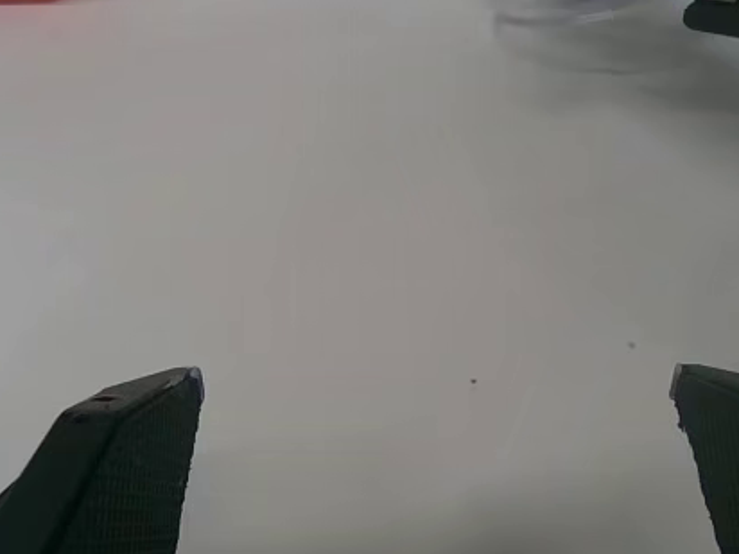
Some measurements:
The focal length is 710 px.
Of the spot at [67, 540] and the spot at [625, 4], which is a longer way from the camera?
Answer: spot at [625, 4]
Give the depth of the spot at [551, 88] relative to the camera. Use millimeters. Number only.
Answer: 241
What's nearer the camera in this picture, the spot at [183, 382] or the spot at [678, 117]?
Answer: spot at [183, 382]
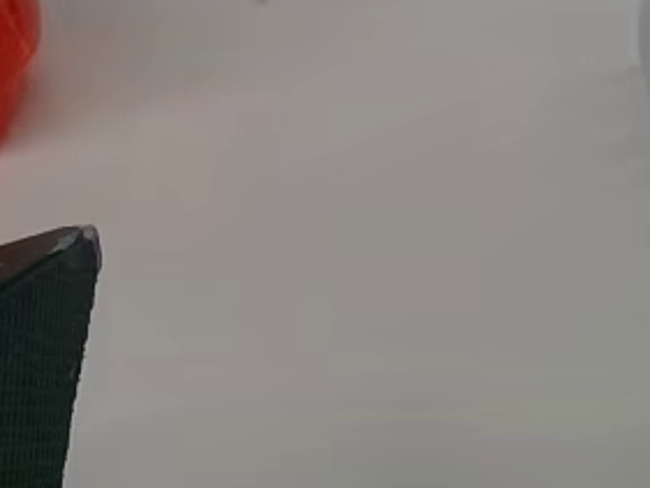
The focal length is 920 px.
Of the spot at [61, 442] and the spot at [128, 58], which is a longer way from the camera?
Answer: spot at [128, 58]
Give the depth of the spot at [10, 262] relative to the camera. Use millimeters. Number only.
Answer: 88
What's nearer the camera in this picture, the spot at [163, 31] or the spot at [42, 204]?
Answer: spot at [42, 204]
